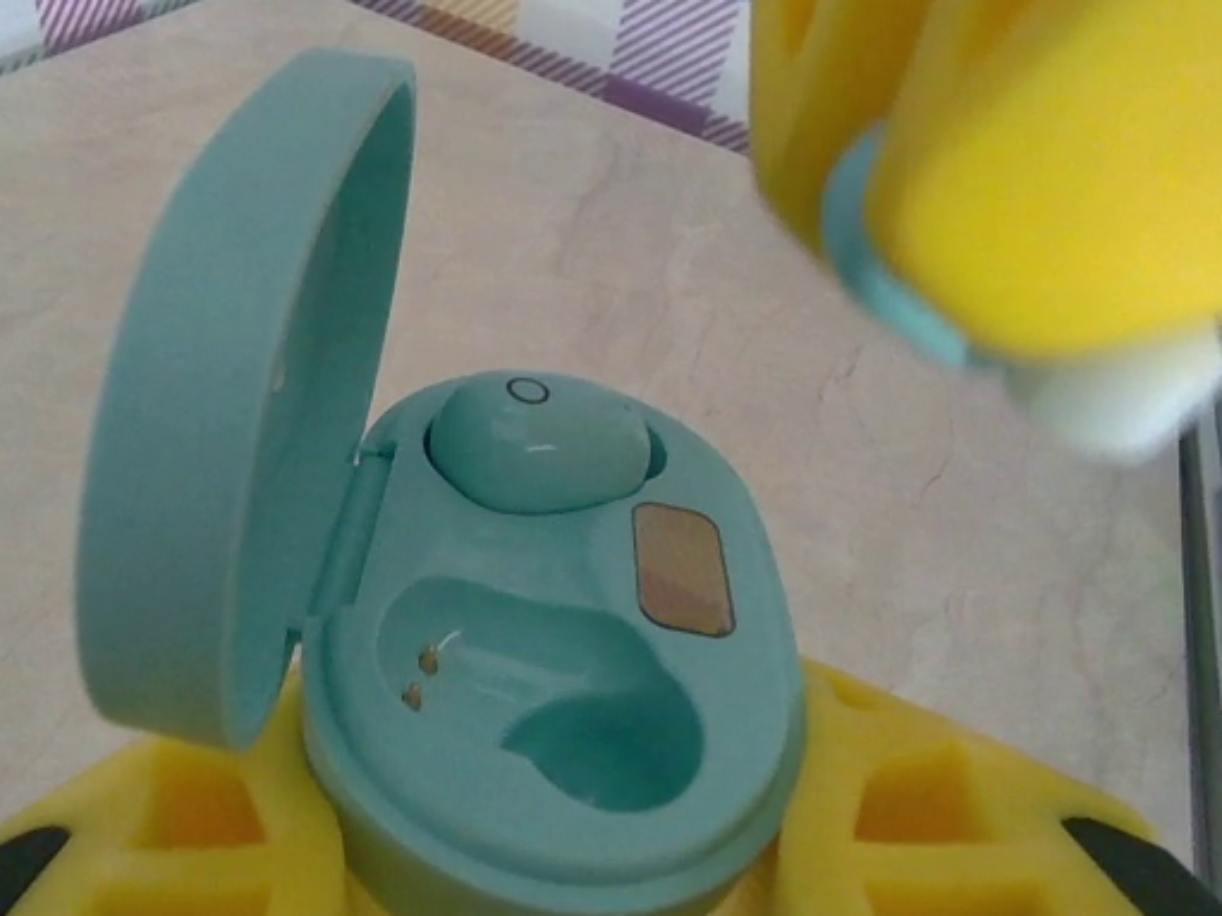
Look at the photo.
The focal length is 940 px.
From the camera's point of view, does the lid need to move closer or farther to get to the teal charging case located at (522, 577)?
Farther

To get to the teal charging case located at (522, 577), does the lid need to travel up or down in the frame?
Down

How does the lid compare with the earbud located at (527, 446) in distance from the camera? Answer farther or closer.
Closer

